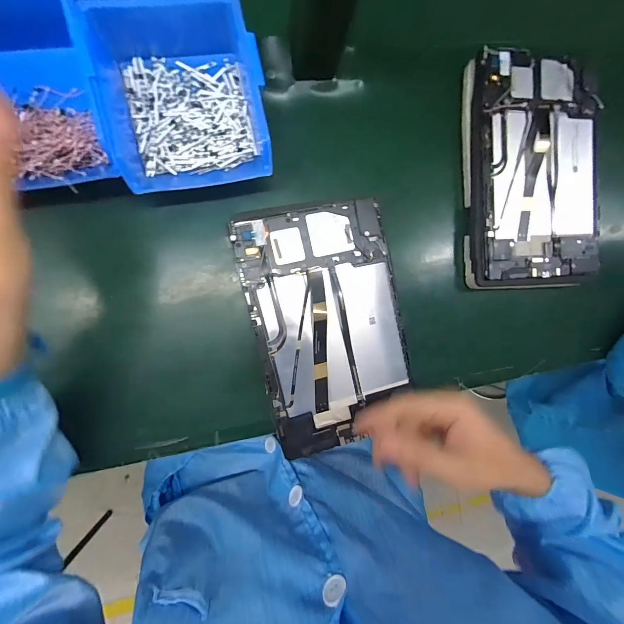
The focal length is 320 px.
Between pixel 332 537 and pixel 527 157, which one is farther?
pixel 527 157

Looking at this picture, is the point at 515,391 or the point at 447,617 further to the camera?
the point at 515,391

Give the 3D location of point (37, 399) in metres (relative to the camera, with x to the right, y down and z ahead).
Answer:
(-0.202, 0.065, 0.243)

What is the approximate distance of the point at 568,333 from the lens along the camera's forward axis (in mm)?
487

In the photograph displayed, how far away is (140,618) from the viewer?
8.44 inches

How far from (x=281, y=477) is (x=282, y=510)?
0.135 feet

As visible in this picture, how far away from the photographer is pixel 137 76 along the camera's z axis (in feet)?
1.01

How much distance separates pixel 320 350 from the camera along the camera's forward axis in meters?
0.32

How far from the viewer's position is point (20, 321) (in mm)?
205

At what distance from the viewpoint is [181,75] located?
316 millimetres

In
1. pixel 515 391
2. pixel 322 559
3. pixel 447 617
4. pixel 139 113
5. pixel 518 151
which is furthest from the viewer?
pixel 515 391

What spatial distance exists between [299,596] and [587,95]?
0.57 m

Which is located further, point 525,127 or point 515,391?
point 515,391

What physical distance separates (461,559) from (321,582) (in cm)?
12.6

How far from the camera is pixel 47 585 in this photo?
23.4 centimetres

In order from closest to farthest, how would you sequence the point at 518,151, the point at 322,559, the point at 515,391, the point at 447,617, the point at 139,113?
the point at 447,617, the point at 322,559, the point at 139,113, the point at 518,151, the point at 515,391

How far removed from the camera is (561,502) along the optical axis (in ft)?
0.89

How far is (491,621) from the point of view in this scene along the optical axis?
0.684 ft

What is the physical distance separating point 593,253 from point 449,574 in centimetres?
36.6

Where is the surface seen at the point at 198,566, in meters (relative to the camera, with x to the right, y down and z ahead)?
(-0.097, 0.219, 0.269)

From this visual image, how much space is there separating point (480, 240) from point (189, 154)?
1.020 feet

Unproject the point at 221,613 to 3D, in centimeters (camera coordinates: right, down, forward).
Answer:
(-6.7, 22.6, 23.3)

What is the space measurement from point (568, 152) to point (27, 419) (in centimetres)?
57.8
